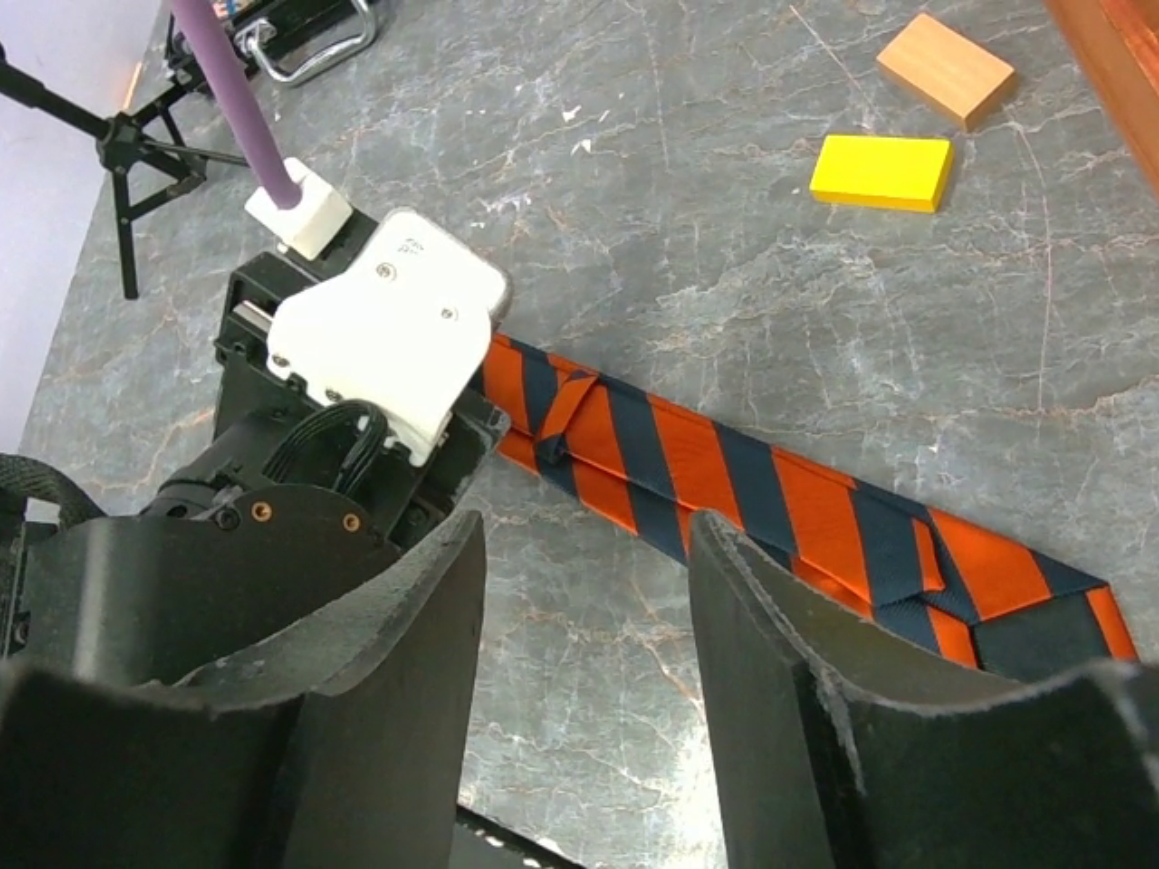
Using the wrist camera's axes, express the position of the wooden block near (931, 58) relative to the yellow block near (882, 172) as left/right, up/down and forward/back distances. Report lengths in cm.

right 2.0, up 4.6, forward 0.0

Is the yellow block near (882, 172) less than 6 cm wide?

yep

